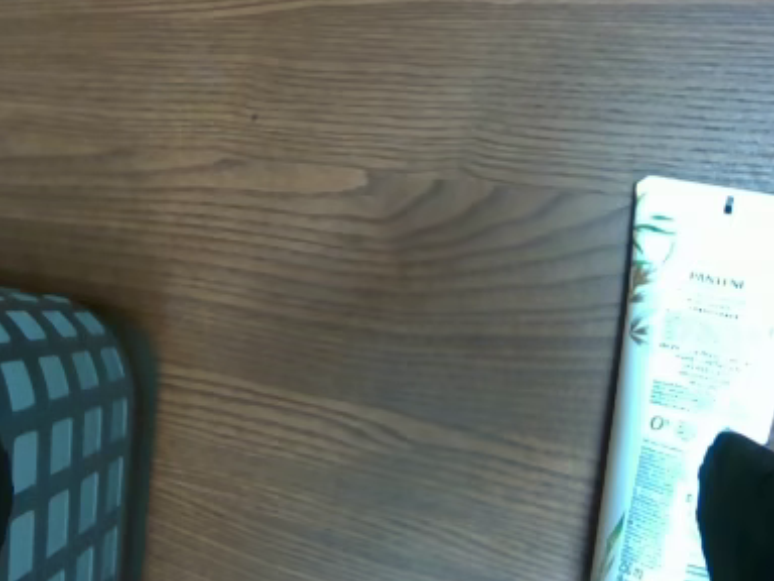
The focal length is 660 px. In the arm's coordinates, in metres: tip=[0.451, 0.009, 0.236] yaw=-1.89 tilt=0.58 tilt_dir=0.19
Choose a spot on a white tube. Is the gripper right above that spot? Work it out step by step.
White tube: pixel (730, 245)
Spot straight below the gripper: (490, 327)
Offset right in the image ≈ 0.103 m
Offset up in the image ≈ 0.040 m
Image right, in the arm's axes = (cos(yaw), sin(yaw)) = (cos(-1.89), sin(-1.89)) = (-0.314, -0.949)
Image up, in the arm's axes = (-sin(yaw), cos(yaw)) = (0.949, -0.314)
Move = offset right · image right + offset up · image up = 0.103 · (-0.314, -0.949) + 0.040 · (0.949, -0.314) = (0.006, -0.110) m
Goal = tip + move = (0.451, 0.009) + (0.006, -0.110) = (0.457, -0.101) m
Length of the move = √(0.006² + (-0.110)²) = 0.110 m
Lined up (within 0.02 m)? 0.110 ≥ 0.02, so no
